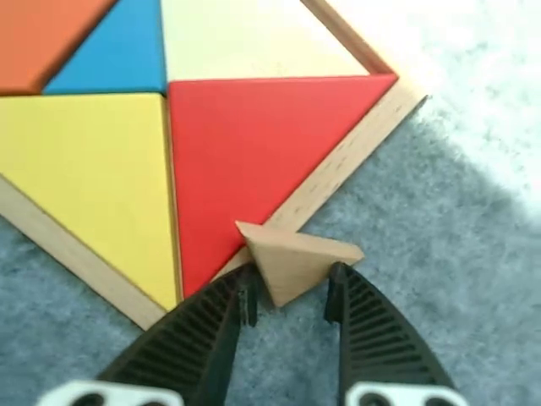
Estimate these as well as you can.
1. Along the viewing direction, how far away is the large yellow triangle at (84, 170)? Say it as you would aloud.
twelve centimetres
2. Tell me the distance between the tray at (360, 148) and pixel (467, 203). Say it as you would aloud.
four centimetres
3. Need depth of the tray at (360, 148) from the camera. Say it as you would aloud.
twelve centimetres
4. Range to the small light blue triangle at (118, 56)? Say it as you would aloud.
eleven centimetres
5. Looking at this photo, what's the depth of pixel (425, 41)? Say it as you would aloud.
twelve centimetres
